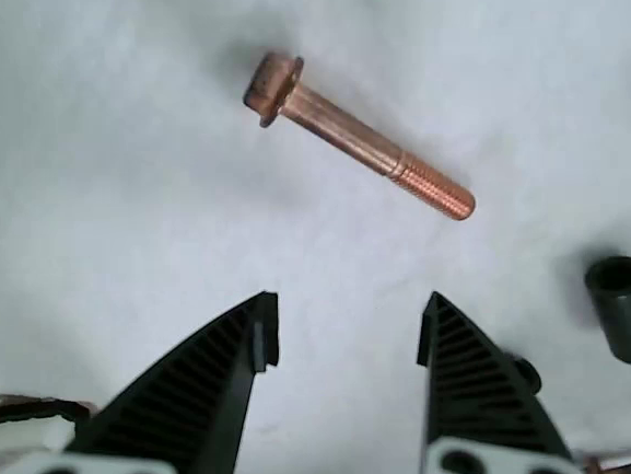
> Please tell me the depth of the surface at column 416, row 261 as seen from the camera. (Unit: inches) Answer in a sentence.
The surface at column 416, row 261 sits 6.8 in from the camera.
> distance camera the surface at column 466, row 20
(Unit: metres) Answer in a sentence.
In camera coordinates, the surface at column 466, row 20 has a depth of 0.128 m.
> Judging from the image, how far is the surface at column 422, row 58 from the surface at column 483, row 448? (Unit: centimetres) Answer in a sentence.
The real-world distance between the surface at column 422, row 58 and the surface at column 483, row 448 is approximately 9.9 cm.
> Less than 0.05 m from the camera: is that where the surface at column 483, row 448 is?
No.
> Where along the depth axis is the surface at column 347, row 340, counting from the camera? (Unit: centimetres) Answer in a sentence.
From the lens, the surface at column 347, row 340 is about 19.6 cm away.
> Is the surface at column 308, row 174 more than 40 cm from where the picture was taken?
No.
